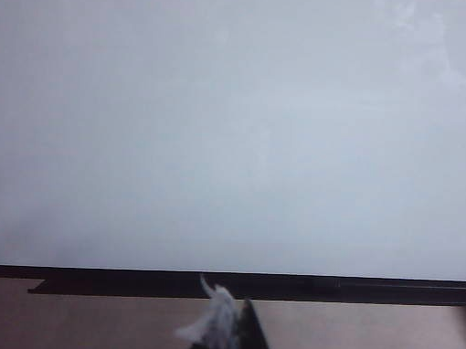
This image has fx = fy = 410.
Query: Fingertips to the whiteboard near column 319, row 101: how far in mm?
Result: about 313mm
